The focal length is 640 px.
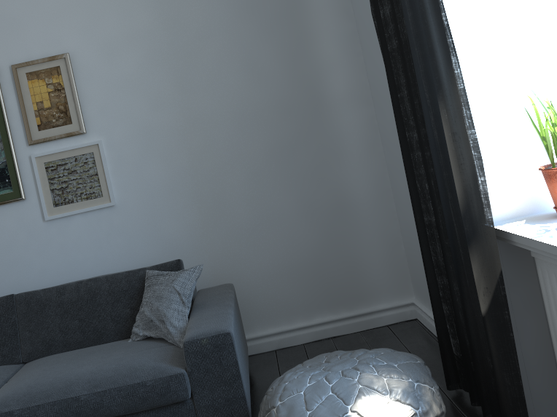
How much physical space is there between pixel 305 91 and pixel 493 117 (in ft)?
5.43

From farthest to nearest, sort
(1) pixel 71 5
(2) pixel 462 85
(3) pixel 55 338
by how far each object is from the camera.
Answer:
(1) pixel 71 5 → (3) pixel 55 338 → (2) pixel 462 85

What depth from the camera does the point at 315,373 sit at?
241 centimetres

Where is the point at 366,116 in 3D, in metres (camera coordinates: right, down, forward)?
(0.53, -0.57, 3.91)

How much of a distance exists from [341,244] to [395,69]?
153 cm

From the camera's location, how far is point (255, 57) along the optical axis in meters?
3.84

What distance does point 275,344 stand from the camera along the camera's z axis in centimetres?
398

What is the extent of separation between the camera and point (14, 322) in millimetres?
3504

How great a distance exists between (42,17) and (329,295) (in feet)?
7.97

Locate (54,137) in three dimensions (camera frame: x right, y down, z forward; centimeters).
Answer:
(-135, -43, 378)

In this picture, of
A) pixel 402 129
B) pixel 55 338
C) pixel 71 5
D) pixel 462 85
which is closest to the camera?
pixel 462 85

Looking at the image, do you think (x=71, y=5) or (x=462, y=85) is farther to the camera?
(x=71, y=5)

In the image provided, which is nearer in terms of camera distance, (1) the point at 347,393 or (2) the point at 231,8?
(1) the point at 347,393

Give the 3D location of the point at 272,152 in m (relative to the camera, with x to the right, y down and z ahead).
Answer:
(-0.04, -0.34, 3.90)

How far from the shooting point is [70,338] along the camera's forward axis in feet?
11.4

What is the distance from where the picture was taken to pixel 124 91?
12.5 ft

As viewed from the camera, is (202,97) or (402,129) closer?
(402,129)

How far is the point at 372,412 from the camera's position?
2191mm

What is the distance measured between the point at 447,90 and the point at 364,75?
1782mm

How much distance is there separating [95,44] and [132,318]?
1.64 m

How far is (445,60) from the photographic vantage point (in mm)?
2148

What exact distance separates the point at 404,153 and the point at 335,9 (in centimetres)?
147

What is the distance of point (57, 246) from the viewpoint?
12.7 ft
